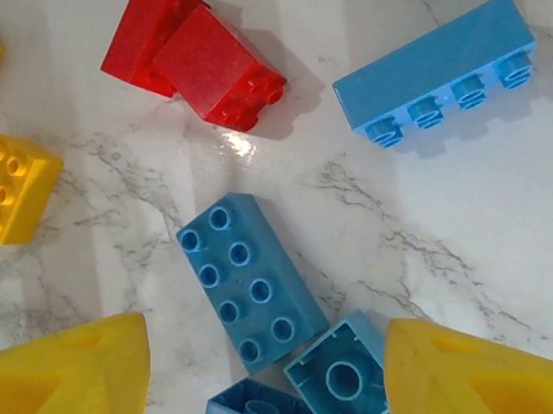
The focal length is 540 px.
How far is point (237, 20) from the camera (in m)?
0.245
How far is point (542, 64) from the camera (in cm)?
19.0
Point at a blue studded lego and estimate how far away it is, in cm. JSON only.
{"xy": [262, 302], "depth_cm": 19.6}
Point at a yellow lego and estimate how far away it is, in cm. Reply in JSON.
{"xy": [15, 181], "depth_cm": 26.3}
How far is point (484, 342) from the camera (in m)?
0.079
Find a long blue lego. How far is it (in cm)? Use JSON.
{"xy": [483, 52], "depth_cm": 16.9}
